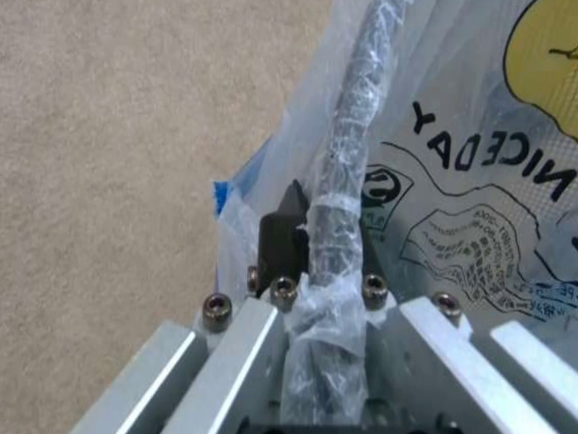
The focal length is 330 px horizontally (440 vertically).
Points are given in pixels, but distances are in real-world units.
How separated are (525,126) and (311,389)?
0.169 m

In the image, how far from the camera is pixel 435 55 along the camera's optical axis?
0.560ft

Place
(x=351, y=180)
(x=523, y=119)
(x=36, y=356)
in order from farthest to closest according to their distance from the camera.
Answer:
(x=36, y=356), (x=523, y=119), (x=351, y=180)

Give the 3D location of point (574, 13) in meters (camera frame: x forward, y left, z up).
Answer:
(0.152, -0.128, 0.068)

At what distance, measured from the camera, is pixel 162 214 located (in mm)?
437

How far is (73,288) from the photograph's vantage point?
0.382 metres

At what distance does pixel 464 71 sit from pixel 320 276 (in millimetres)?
130

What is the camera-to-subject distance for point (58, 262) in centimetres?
38.8

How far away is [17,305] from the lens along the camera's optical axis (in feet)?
1.219

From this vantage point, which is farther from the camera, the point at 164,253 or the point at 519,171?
the point at 164,253

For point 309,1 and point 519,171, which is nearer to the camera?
point 519,171

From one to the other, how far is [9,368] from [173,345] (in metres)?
0.401

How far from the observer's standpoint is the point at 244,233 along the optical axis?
18.9 cm

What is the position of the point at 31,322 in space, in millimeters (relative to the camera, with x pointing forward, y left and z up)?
(367, 294, -91)

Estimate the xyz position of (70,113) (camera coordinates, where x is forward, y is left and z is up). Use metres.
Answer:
(0.458, 0.311, 0.110)

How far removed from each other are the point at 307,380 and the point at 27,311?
1.363 feet

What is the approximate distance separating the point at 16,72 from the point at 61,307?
0.941 ft

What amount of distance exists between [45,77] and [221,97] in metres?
0.257

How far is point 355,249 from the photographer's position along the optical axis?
0.354 feet

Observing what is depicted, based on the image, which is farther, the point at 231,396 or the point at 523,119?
the point at 523,119

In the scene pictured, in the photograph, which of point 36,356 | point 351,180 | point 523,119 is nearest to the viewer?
point 351,180

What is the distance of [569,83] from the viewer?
6.60 inches

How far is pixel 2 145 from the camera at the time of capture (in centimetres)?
42.7
